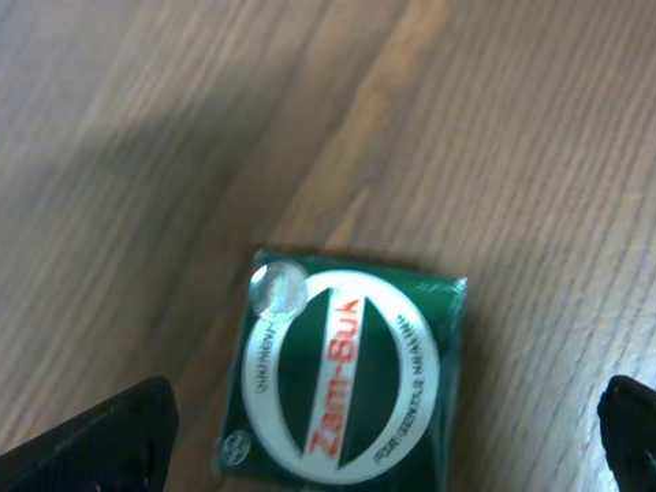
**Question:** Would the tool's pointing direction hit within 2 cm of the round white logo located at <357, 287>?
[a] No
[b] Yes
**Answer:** b

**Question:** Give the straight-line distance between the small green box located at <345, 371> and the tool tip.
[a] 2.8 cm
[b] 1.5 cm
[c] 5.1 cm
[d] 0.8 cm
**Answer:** a

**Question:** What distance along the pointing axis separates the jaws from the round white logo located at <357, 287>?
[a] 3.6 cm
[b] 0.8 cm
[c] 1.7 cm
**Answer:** a

